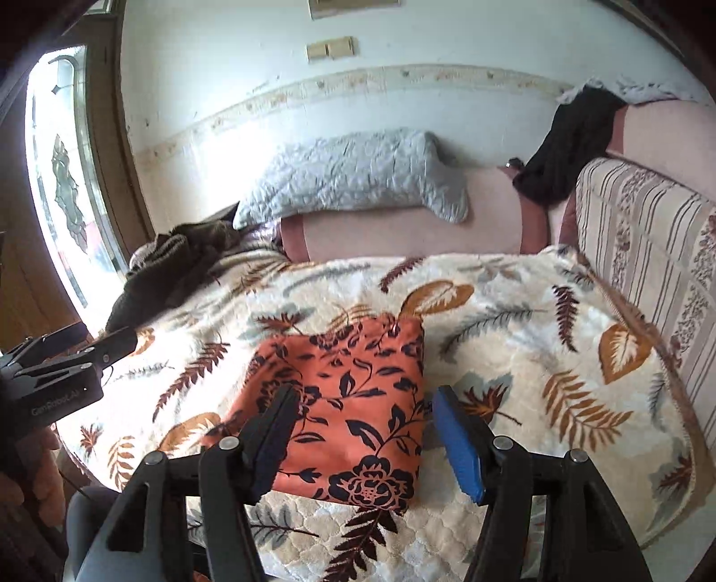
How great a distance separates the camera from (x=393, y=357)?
35.2 centimetres

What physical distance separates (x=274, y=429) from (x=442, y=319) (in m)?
0.44

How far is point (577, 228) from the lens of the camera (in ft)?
1.95

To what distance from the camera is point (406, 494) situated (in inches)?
8.49

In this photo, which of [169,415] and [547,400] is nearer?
[547,400]

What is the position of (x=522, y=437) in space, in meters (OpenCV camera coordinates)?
(0.195, 0.150, 0.273)

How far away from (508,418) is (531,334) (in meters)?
0.18

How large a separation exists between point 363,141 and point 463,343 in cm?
66.4

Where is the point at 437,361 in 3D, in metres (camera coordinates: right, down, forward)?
(0.116, 0.072, 0.413)

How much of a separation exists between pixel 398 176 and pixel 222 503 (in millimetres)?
687

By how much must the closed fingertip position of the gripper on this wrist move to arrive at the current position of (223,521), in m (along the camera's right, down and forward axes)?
(-0.035, 0.013, -0.084)

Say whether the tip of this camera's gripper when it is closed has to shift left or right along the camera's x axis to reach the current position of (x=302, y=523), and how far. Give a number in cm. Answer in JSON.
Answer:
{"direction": "left", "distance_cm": 6.7}

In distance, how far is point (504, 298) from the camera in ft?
1.66

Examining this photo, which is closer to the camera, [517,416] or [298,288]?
[517,416]

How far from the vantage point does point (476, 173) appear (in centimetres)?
71.1

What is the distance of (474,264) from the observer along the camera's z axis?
0.64 m

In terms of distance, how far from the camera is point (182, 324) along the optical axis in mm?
567

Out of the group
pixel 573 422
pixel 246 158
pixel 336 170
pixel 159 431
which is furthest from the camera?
pixel 246 158

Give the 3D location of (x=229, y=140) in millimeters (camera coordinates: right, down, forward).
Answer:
(-549, -719, 868)

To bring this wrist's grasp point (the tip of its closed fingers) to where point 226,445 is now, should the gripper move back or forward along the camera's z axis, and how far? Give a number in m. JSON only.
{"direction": "back", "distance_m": 0.056}

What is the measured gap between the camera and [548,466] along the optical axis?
0.212 ft

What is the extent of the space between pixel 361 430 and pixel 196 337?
412 millimetres

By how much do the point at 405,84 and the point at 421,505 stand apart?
3.587 ft

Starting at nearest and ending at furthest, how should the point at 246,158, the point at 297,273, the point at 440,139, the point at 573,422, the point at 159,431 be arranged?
the point at 573,422
the point at 159,431
the point at 297,273
the point at 440,139
the point at 246,158

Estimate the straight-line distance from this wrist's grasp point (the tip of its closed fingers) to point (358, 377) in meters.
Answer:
0.21

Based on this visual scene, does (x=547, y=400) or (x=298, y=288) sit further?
(x=298, y=288)

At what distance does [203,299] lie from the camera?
64.7 cm
